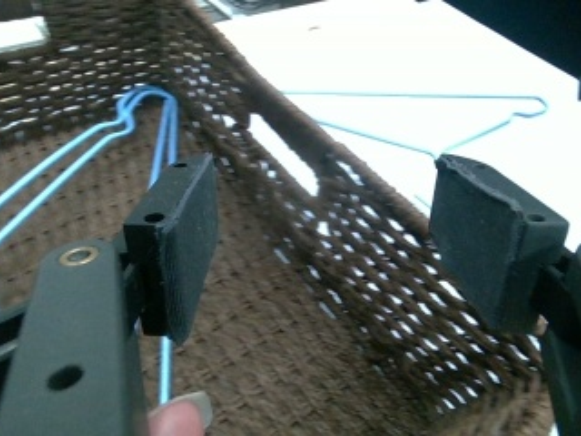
- Tell me how far into the scene the surface at (153, 233) sits, measured from the camera. Give it in millimeters. A rough figure will do. Say it as you would aloud.
- seventy-seven millimetres
- Can you measure the basket floor at pixel (278, 346) to the surface at (531, 267) (millimeters)? A rough figure will do. Say it as you would aloud.
- one hundred ninety-five millimetres
- How much more remote from the camera is the surface at (200, 356) than the surface at (411, 229) (millimeters)? A rough figure will do. Say it as you would aloud.
- forty-eight millimetres
- Work out how far the surface at (249, 251) is from the camera's viewpoint. Give it in millimeters. A rough figure will do. Say it as you would aloud.
- two hundred ninety-three millimetres
- If you stretched a string from the surface at (411, 229) straight to the surface at (360, 226), how long would it be (millimeters)? A rough figure will do. Say it as you would aloud.
- thirty-five millimetres
- The surface at (469, 338) from the surface at (153, 233), distance (millimeters)? A rough figure will do. Say it as you would aloud.
- one hundred sixty-five millimetres
